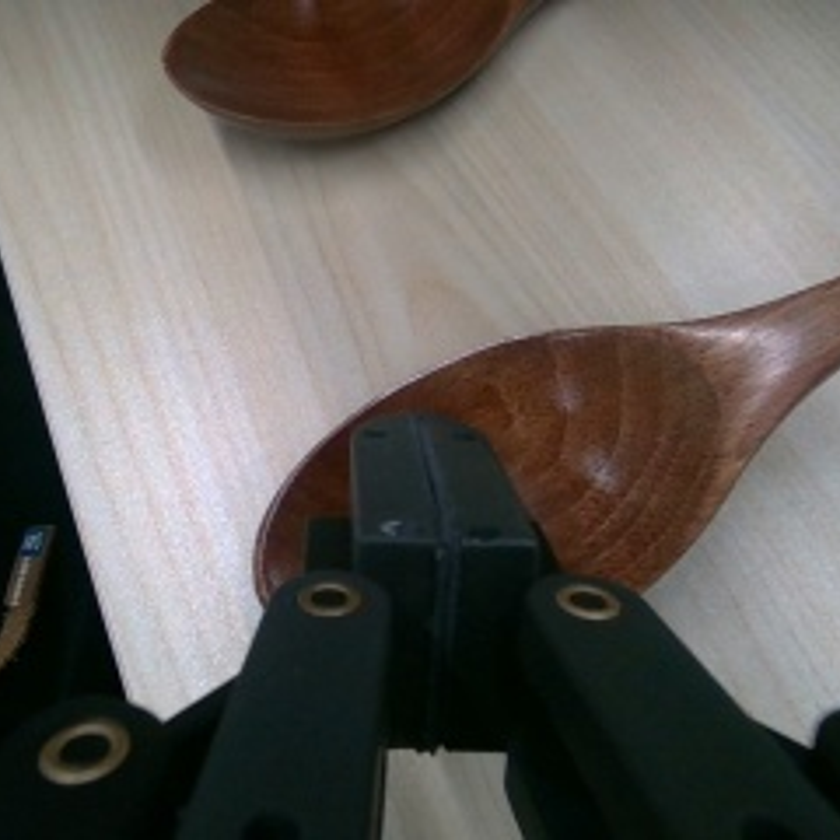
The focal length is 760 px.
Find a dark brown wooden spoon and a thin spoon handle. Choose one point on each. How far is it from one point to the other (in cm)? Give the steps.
Dark brown wooden spoon: pixel (306, 68), depth ≈ 13.9 cm
Thin spoon handle: pixel (813, 327), depth ≈ 9.3 cm
Offset across the image ≈ 8.3 cm
Depth offset = 13.9 - 9.3 = 4.6 cm
Straight-line distance = √(offset across the image² + depth offset²) = √(8.3² + 4.6²) = 9.5 cm
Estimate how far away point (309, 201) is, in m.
0.14
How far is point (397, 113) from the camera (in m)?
0.14
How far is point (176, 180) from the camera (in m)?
0.15
